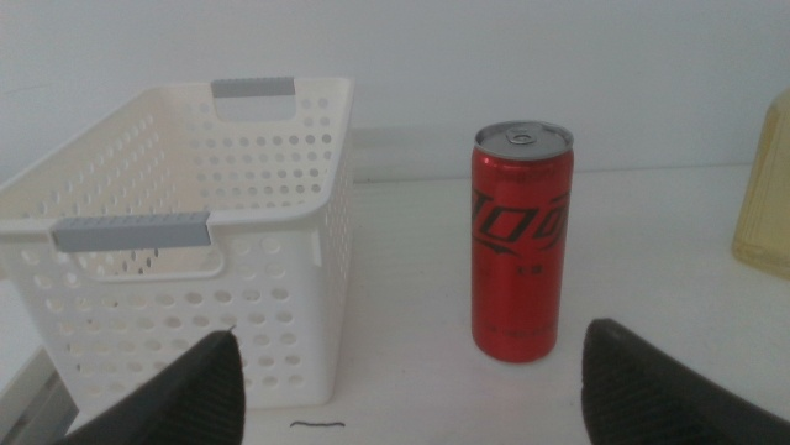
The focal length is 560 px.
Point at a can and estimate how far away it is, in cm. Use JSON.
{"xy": [519, 241], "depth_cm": 31.0}
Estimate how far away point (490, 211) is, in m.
0.308
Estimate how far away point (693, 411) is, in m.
0.080
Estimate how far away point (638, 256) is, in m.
0.480
